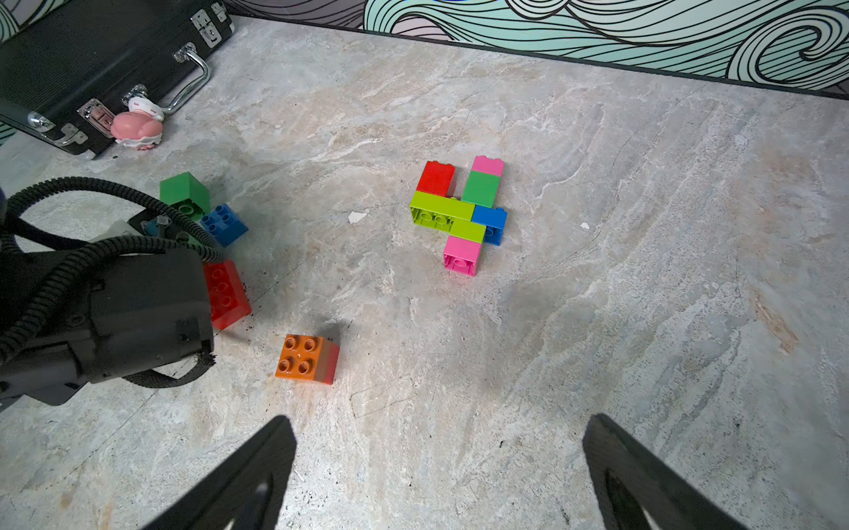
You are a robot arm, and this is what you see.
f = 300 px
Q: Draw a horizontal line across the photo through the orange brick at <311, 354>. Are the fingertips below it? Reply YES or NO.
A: YES
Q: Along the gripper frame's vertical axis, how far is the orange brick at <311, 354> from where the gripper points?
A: 7.8 cm down
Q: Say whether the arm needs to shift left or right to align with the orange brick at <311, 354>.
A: left
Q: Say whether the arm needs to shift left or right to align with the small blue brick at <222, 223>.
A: left
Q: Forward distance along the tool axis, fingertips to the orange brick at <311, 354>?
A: about 11.7 cm
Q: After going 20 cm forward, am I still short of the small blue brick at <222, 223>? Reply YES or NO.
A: YES
